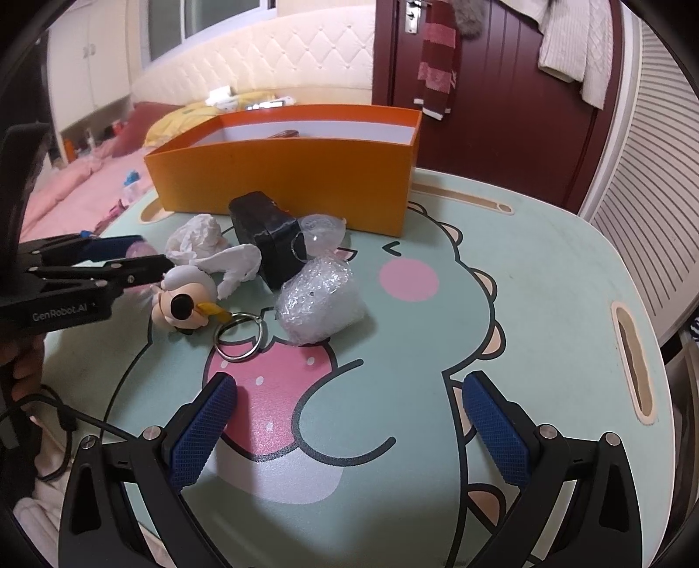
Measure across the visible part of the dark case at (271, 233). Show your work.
True span ≈ 2.6 cm
Edge pixels: (254, 245), (296, 218)
Span in the image = √((296 - 254)² + (245 - 218)²) = 50 px
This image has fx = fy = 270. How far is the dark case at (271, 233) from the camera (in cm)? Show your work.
Depth = focal length × true span / span in the image = 270 × 2.6 / 50 = 14.0 cm
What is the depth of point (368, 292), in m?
0.153
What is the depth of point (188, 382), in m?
0.115
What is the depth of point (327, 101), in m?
0.795
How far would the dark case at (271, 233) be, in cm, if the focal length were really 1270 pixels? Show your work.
Depth = focal length × true span / span in the image = 1270 × 2.6 / 50 = 66.0 cm
